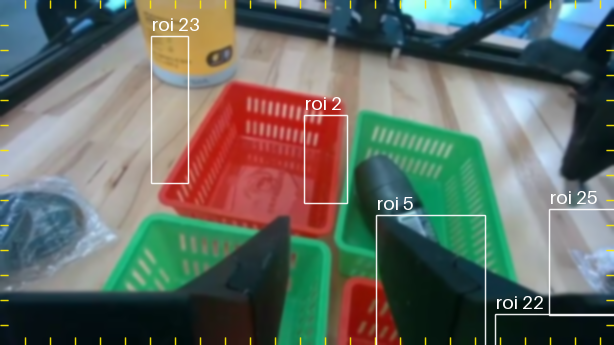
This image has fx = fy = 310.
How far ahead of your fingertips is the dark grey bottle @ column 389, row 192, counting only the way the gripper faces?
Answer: 13.1 cm
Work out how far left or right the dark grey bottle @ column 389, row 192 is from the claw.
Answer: Right: 5.3 cm
